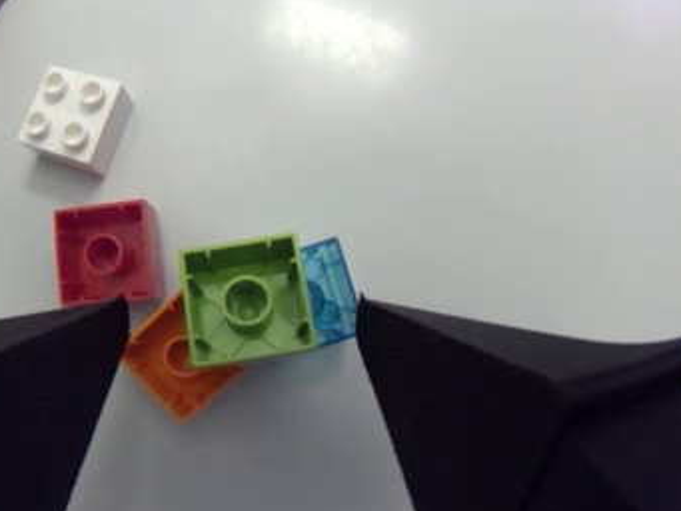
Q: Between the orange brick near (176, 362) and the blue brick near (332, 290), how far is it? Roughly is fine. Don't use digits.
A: five centimetres
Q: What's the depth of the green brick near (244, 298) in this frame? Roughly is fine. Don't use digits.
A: twelve centimetres
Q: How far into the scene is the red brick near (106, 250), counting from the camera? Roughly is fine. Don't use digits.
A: thirteen centimetres
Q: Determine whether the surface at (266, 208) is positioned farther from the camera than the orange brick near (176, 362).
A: yes
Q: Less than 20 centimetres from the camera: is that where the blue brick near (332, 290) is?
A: yes
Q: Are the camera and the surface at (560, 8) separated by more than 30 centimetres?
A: no
